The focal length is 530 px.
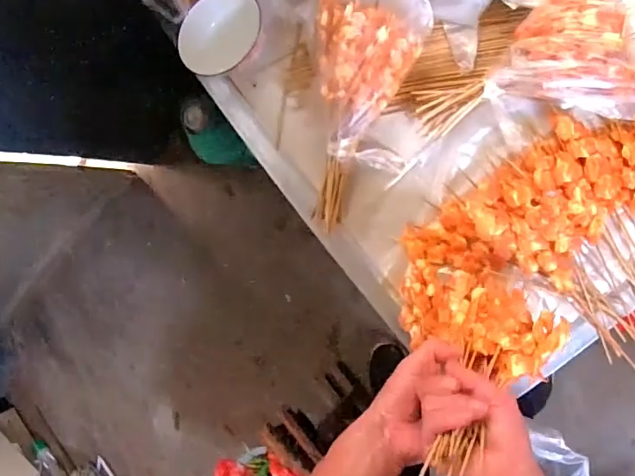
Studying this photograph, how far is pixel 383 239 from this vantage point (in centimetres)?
63.8

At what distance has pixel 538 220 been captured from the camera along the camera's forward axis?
1.788 feet

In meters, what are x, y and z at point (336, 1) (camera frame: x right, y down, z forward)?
(0.007, -0.267, 0.562)

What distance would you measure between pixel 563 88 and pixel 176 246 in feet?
3.311

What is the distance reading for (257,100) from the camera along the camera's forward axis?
2.277 ft

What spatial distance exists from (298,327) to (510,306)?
0.751 meters

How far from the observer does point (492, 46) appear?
59.5cm

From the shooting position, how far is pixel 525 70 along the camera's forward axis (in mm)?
534

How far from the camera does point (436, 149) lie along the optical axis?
0.622 m

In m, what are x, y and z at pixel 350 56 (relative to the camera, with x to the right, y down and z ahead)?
(0.028, -0.197, 0.557)

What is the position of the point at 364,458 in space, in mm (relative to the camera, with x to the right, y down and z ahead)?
(32, 177, 402)

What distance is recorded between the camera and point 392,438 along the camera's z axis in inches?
16.43

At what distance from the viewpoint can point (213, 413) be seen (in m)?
1.287

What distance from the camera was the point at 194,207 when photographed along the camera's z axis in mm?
1286
